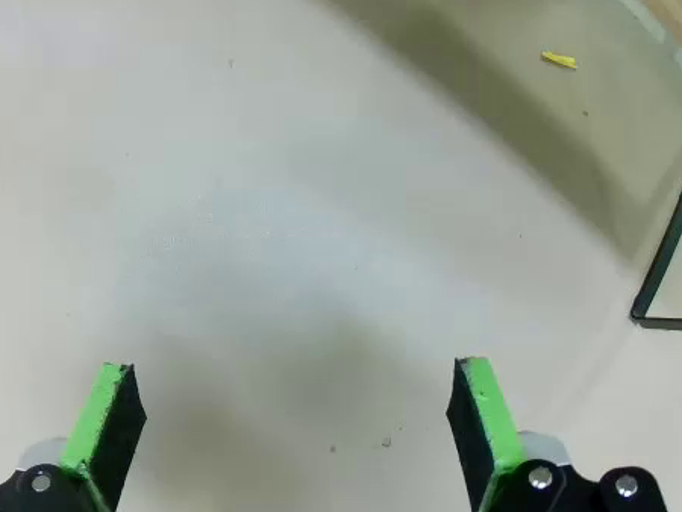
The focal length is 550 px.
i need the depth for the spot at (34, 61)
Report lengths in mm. Roughly 221 millimeters.
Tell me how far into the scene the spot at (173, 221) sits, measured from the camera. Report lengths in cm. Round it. About 23 centimeters.
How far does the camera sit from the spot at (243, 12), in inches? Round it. About 10 inches from the camera.
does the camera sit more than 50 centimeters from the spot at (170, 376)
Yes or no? No.
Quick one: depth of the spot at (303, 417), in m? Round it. 0.25 meters, roughly.
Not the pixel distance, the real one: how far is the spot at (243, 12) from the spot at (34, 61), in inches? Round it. Roughly 4 inches.
